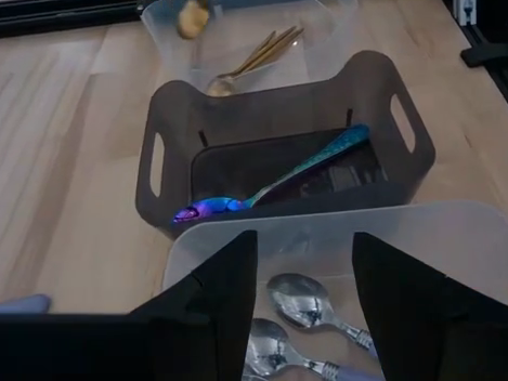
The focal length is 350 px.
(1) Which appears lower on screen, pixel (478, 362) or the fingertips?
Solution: pixel (478, 362)
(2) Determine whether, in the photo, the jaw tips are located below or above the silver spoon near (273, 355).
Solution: above
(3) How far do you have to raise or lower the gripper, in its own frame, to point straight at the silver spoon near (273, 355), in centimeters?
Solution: down: 13.1 cm
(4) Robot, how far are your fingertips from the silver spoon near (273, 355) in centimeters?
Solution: 15.8 cm
